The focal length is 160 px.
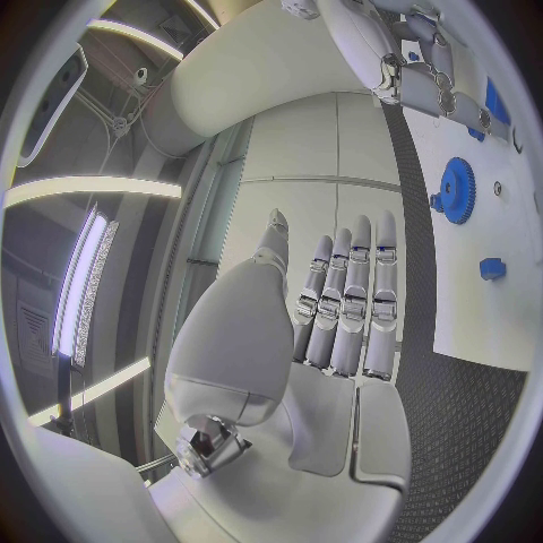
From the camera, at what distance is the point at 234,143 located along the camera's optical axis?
1.786 metres

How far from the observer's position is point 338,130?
3.487 feet

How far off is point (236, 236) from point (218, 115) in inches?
45.43

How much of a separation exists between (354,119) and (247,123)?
1431 millimetres

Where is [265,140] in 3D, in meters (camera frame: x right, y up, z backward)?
(-0.091, 1.122, -1.385)

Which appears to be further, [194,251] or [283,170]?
[194,251]

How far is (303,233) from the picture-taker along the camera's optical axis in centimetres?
106.8

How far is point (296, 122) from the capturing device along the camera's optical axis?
4.130 feet

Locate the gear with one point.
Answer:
[456,187]

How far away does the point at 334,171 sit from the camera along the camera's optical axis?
1.032 metres

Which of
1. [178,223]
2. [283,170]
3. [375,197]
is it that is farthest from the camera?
[178,223]

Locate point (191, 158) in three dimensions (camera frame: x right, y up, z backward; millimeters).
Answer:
(-1073, 1214, -1638)

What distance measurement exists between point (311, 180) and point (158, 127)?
1.835 metres

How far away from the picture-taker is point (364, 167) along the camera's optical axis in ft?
3.065

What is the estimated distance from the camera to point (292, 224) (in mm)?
1115

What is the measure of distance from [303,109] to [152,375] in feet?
9.825

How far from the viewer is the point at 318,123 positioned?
115.6 cm
